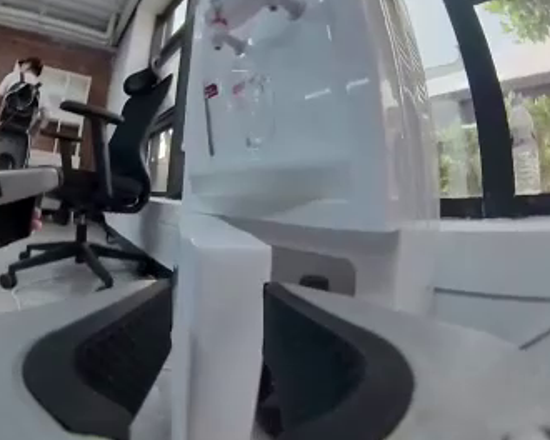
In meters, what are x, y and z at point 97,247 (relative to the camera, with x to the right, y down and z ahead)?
(-0.812, 0.164, 1.009)

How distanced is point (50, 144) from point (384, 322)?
380.1 centimetres

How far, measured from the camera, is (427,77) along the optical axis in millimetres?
651

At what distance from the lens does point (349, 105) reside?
19.3cm

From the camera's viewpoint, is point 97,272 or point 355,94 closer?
point 355,94

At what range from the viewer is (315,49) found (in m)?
0.219

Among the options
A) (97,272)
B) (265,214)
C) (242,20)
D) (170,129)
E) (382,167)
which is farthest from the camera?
(170,129)

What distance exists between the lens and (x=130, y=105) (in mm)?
1184

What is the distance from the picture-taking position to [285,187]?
0.767ft

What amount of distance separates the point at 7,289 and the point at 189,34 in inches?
81.11

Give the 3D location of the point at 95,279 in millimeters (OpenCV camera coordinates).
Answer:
(-782, 305, 970)

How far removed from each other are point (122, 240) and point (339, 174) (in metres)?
1.802

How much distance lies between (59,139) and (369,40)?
59.37 inches

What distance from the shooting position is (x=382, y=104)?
6.91 inches

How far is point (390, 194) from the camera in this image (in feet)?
0.600

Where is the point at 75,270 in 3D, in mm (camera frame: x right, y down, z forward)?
(-923, 291, 987)

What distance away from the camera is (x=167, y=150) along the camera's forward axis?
6.272ft

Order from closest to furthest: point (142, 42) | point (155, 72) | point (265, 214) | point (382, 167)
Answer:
point (382, 167)
point (265, 214)
point (155, 72)
point (142, 42)

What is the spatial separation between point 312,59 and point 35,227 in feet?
1.176

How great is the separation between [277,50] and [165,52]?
249.8cm

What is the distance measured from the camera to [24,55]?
179.5 centimetres

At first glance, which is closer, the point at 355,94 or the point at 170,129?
the point at 355,94

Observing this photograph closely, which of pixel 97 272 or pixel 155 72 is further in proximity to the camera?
pixel 155 72
